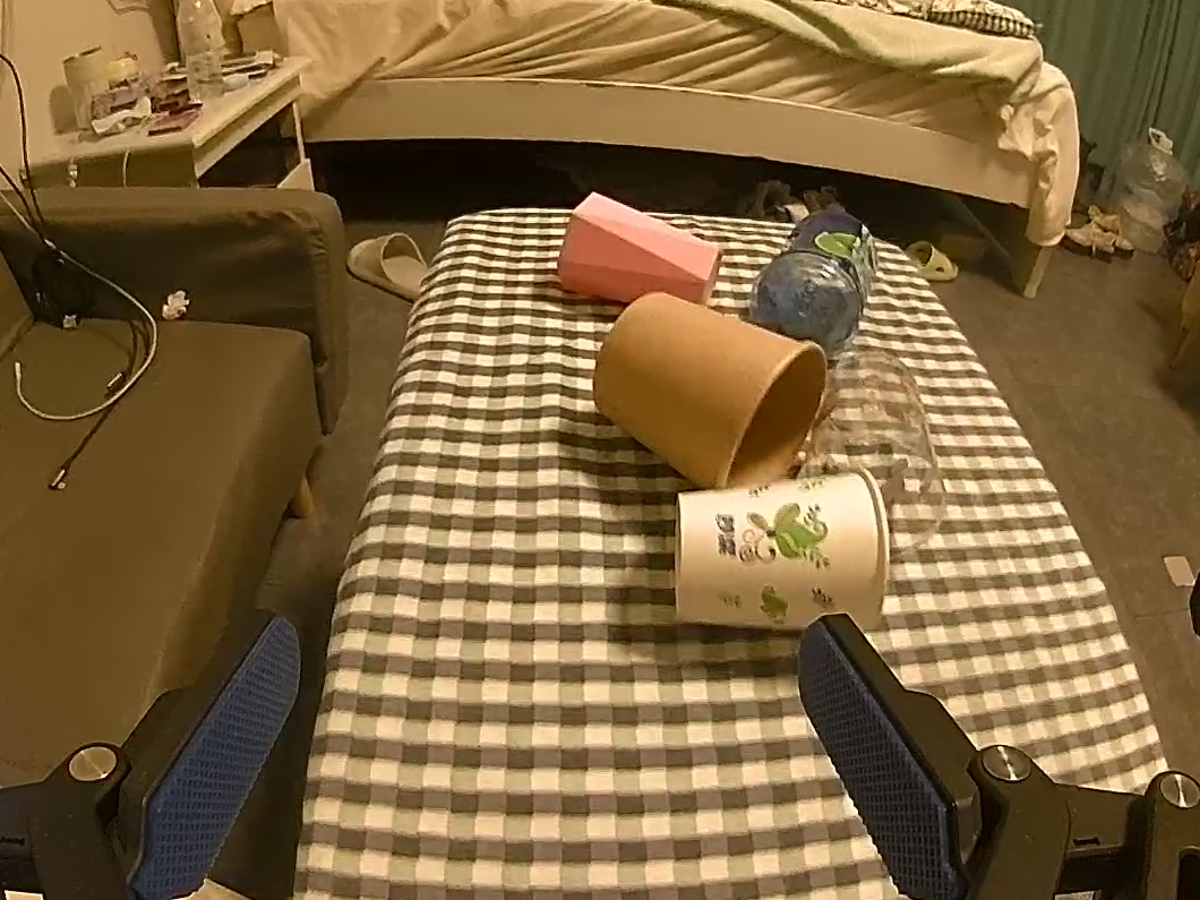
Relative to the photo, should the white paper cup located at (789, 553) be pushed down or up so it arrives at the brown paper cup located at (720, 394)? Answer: up
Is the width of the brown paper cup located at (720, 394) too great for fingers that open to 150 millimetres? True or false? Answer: False.
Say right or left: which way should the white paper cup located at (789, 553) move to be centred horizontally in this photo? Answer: left
